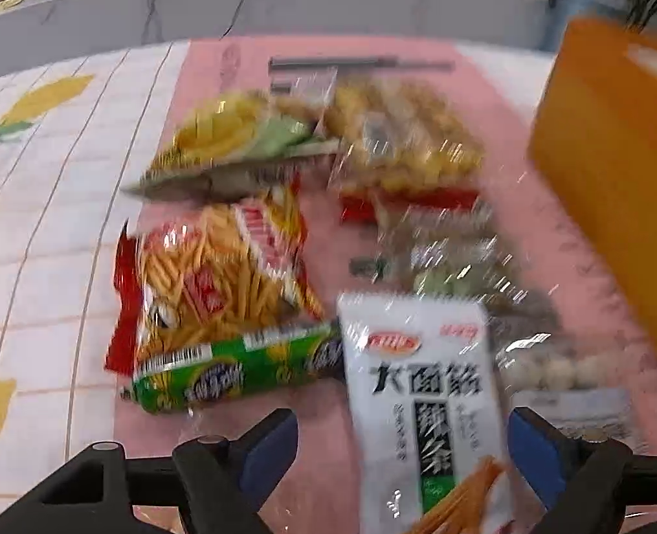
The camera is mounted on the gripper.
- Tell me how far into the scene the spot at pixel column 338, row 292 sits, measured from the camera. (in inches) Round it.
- 9 in
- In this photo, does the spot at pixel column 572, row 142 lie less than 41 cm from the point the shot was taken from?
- yes
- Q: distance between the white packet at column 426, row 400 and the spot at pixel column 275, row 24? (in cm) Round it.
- 138 cm
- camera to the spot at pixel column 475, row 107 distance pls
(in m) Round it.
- 0.37 m
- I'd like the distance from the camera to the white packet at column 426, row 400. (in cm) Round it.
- 16 cm
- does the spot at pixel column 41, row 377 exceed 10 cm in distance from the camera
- yes
